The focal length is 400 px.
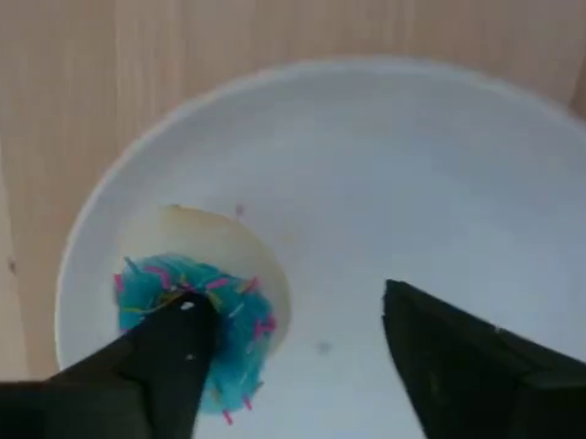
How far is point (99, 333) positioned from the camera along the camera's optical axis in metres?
0.139

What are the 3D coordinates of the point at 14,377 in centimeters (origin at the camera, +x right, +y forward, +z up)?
(-12.6, 16.6, -7.2)

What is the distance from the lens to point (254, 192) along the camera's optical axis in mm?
127

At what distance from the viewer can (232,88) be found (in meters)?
0.112

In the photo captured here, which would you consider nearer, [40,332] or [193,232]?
[193,232]

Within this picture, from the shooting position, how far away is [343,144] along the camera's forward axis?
0.120 meters

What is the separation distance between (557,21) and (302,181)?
0.083 metres

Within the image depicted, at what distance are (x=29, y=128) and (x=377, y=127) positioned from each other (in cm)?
12.0

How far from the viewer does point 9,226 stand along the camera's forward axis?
14.5 centimetres

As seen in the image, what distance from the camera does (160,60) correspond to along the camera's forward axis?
0.409ft

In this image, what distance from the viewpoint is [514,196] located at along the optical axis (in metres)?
0.122

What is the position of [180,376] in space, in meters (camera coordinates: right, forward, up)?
(-0.022, 0.073, -0.030)

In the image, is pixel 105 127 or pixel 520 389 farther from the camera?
pixel 105 127

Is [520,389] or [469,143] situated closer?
[520,389]

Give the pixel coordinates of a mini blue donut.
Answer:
[230, 329]

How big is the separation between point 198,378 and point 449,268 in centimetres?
8.9

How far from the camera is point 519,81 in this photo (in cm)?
12.1

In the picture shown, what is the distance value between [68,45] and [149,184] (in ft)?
0.179
